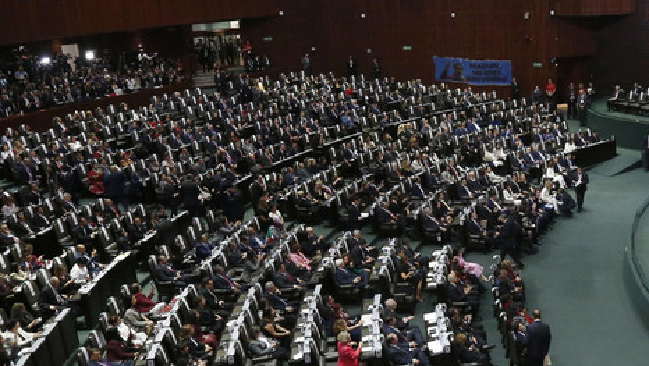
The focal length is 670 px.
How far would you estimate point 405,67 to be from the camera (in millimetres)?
27786

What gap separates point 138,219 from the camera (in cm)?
1354

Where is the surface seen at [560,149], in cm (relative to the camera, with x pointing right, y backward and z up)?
(635, -1725, 86)

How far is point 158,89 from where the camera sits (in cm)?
2457

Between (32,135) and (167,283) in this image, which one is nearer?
(167,283)

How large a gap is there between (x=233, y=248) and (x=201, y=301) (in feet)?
6.02

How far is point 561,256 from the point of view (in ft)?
42.7

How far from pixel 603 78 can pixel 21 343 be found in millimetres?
19935

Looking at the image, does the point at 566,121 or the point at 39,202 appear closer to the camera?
the point at 39,202

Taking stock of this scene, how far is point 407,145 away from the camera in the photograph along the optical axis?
17418mm

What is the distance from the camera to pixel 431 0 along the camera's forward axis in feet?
85.7

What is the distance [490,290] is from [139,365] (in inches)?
219

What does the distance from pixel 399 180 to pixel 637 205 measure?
5.69 meters

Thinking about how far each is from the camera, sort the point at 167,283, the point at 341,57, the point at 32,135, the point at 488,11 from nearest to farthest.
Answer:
the point at 167,283 < the point at 32,135 < the point at 488,11 < the point at 341,57

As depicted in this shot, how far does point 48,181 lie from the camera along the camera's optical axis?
52.5 feet

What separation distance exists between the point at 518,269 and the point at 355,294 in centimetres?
299

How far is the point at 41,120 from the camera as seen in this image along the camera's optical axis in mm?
20784

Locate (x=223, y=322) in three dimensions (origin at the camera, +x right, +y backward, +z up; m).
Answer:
(-1.34, -10.59, -1.95)

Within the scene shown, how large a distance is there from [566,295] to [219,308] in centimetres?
571

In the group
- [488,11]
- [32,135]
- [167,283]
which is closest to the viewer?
[167,283]

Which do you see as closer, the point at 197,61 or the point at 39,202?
the point at 39,202

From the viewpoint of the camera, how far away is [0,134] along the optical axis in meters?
19.3

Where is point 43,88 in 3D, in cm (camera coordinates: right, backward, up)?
(-804, -2179, 296)
